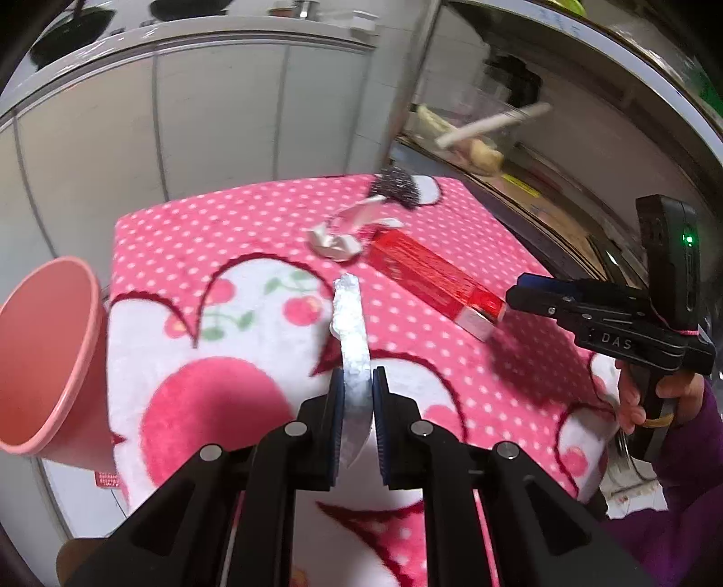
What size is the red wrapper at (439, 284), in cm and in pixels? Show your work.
Real span ≈ 13.4 cm
Opposite edges: (374, 240), (497, 323)
Span in pixels = √((497 − 374)² + (323 − 240)²) = 148 px
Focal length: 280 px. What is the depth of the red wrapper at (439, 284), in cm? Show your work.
Depth = focal length × real span ÷ span in pixels = 280 × 13.4 ÷ 148 = 25.4 cm
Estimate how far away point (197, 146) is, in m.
0.598
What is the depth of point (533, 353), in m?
0.239
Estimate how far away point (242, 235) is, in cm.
25.5
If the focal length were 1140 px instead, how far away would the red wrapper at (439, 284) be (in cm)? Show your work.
Depth = focal length × real span ÷ span in pixels = 1140 × 13.4 ÷ 148 = 103.2 cm
